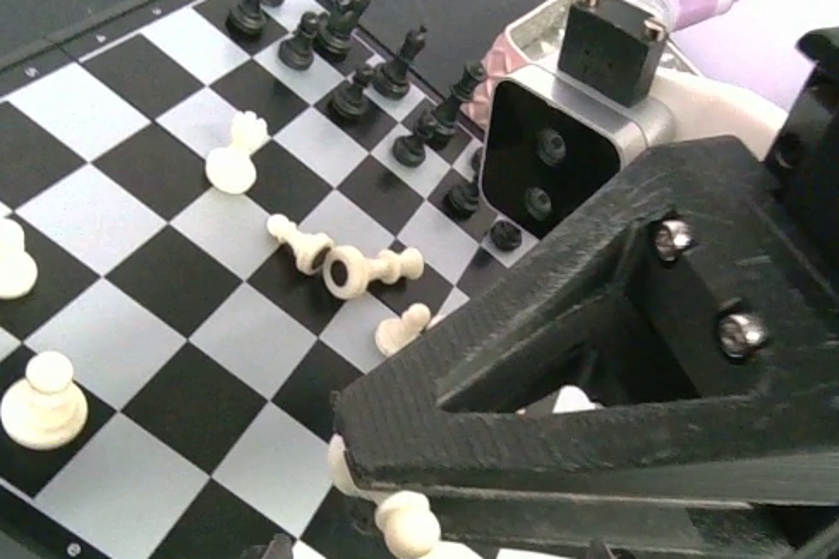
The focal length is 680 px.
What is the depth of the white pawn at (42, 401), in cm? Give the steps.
Physical size: about 1.9 cm
Edge pixels: (18, 382), (80, 430)
Size in pixels = sqrt((80 - 18)^2 + (430 - 382)^2) = 78 px
Depth = focal length * physical size / size in pixels = 680 * 1.9 / 78 = 16.6 cm
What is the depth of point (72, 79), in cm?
23.1
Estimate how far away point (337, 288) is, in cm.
24.1
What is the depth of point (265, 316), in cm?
22.7
